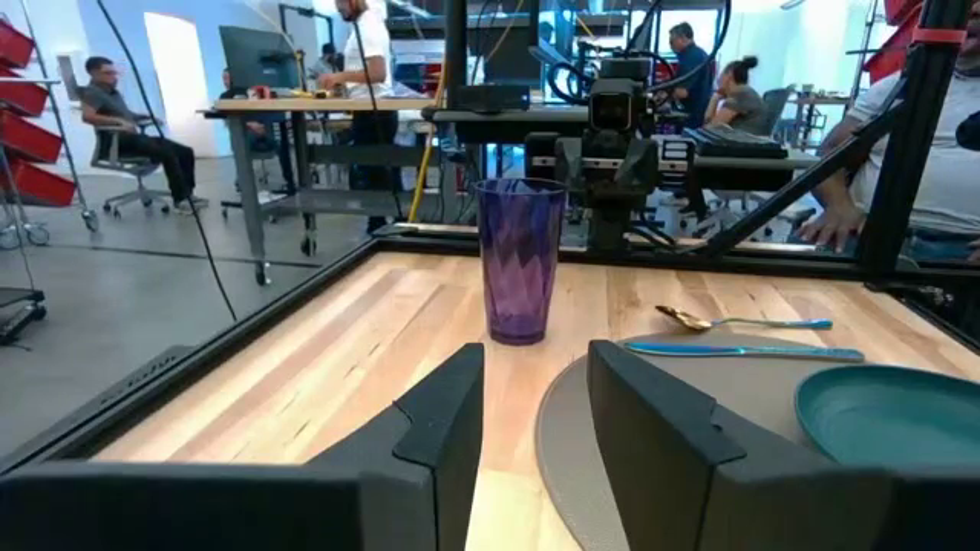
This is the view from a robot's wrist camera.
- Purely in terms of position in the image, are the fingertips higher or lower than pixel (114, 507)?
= higher
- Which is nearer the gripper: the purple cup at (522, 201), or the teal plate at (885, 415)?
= purple cup
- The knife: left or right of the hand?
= right
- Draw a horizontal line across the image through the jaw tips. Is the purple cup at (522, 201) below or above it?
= above
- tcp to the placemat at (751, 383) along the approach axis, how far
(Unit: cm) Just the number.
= 29
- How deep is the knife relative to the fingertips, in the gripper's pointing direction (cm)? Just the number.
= 35
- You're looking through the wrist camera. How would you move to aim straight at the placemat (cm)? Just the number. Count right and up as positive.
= +22, -18
